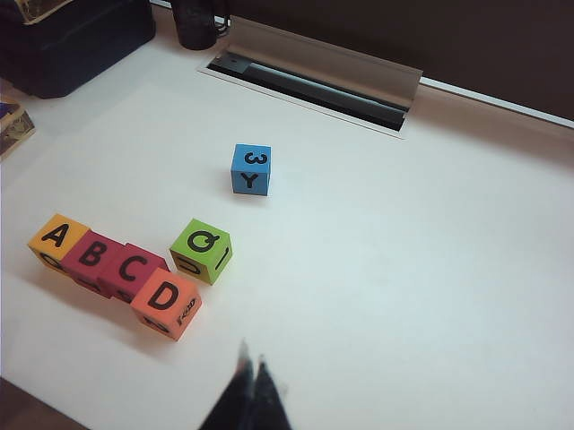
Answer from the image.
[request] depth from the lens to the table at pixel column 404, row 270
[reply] 0.526m
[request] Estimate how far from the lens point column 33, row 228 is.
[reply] 0.541m
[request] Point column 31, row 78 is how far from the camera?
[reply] 0.657m
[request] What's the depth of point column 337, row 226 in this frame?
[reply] 0.562m
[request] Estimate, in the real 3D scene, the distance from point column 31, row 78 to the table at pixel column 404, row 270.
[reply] 0.647m
